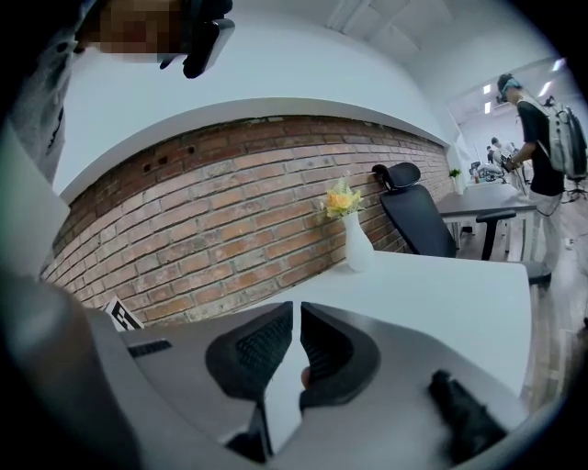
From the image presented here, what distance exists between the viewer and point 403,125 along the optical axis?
0.719m

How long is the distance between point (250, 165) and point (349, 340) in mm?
567

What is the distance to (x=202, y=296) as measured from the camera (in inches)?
16.52

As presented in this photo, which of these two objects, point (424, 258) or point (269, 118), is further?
point (269, 118)

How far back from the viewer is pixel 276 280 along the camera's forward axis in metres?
0.507

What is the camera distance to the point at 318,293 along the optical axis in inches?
16.95

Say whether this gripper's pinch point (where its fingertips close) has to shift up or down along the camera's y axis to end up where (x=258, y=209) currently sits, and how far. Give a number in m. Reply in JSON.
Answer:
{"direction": "up", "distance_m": 0.145}

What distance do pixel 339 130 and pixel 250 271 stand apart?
0.809 meters

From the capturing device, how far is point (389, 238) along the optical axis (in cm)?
72.3

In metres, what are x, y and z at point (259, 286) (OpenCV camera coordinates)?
(-0.134, 0.192, 0.487)

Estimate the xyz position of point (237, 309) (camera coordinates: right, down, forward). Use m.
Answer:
(-0.216, 0.278, 0.458)

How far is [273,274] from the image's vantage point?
19.85 inches

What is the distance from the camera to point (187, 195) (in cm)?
41.0

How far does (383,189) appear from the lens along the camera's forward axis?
2.355ft

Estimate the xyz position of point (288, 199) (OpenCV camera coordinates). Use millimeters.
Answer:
(-30, -137, 528)

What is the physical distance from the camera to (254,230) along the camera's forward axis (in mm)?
486

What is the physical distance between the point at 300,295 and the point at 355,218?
1.048 ft

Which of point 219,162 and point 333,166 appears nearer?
point 219,162

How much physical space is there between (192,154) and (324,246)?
0.642 m

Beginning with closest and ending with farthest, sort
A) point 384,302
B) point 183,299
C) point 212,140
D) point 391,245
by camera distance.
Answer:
point 384,302 < point 183,299 < point 212,140 < point 391,245

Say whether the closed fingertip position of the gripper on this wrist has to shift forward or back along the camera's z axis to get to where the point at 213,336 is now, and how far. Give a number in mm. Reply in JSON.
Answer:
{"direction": "back", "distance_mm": 52}

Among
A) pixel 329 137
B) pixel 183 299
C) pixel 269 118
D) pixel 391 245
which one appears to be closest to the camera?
pixel 183 299

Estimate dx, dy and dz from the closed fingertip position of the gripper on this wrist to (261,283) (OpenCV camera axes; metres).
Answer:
(-0.120, 0.125, 0.383)

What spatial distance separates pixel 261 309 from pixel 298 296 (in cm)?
39.1

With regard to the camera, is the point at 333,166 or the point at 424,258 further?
the point at 333,166

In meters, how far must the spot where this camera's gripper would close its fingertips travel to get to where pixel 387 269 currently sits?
0.430

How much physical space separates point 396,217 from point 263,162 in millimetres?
591
